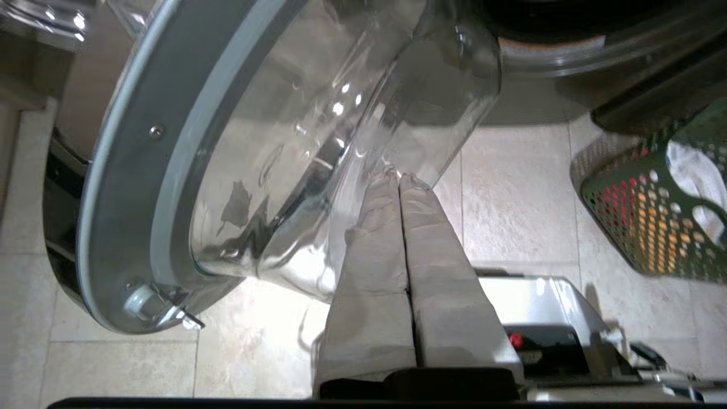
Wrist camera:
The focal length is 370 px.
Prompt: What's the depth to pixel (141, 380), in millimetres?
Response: Roughly 896 millimetres from the viewpoint.

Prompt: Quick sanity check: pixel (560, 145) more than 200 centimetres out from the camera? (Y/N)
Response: N

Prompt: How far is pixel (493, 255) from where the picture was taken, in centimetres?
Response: Its depth is about 98.5 centimetres.

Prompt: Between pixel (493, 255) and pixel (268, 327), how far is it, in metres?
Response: Somewhere around 0.613 metres.

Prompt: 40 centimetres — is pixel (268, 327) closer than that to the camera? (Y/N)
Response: N

